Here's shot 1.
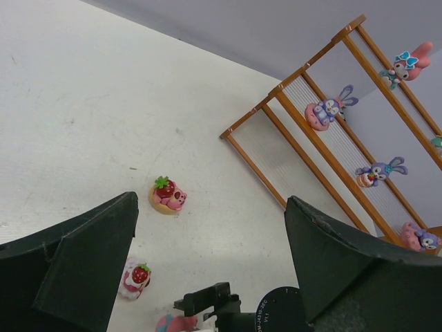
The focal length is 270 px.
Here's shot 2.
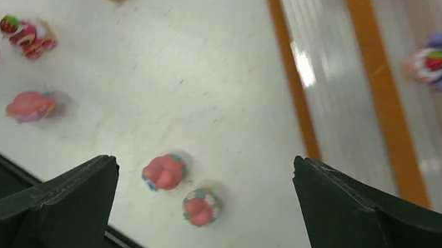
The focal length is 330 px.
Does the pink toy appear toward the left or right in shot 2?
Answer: left
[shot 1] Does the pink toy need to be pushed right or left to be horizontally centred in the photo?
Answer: right
